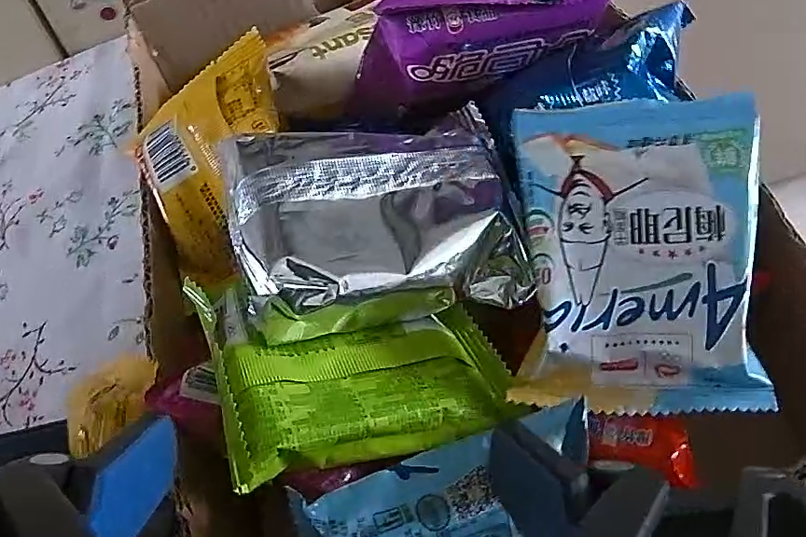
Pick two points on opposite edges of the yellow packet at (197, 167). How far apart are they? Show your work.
Actual size ≈ 7.7 cm
Endpoints: (174, 239), (239, 38)
Apparent size = sqrt((239 - 174)^2 + (239 - 38)^2) = 211 px
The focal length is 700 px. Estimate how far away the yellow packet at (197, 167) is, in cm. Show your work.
Depth = focal length * actual size / apparent size = 700 * 7.7 / 211 = 25.5 cm
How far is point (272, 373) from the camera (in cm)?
18.4
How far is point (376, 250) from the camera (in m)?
0.19
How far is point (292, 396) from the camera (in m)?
0.18
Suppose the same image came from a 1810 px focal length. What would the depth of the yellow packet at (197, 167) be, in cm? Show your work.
Depth = focal length * actual size / apparent size = 1810 * 7.7 / 211 = 66.1 cm
